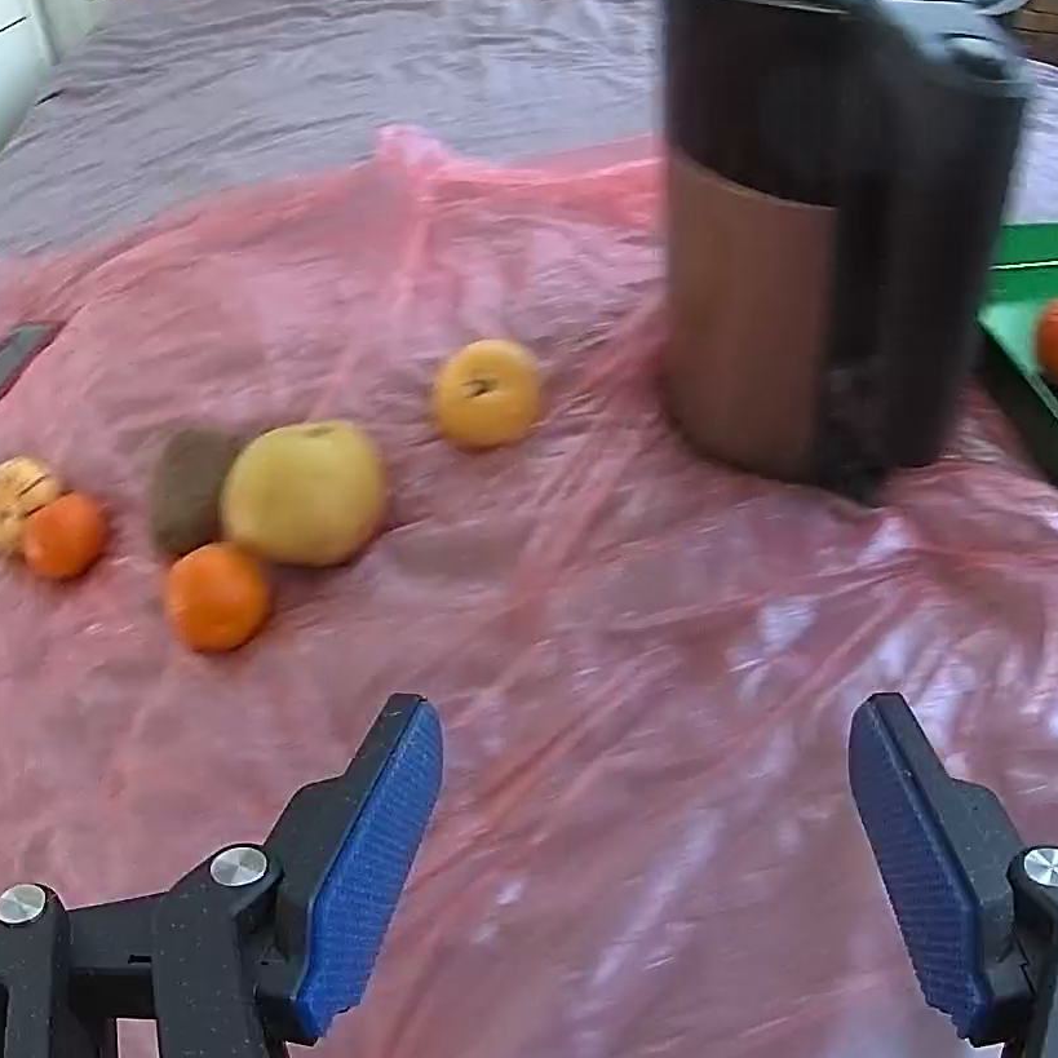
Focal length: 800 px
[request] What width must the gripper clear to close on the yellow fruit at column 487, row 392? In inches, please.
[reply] About 2.1 in.
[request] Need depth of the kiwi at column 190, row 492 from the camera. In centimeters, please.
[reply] About 33.6 cm.
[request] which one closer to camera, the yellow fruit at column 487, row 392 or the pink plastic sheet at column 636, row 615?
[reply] The pink plastic sheet.
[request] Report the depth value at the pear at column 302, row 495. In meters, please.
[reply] About 0.311 m.
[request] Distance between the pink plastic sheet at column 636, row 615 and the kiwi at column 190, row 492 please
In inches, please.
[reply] About 8.7 in.
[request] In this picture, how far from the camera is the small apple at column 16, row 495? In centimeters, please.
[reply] About 33.2 cm.
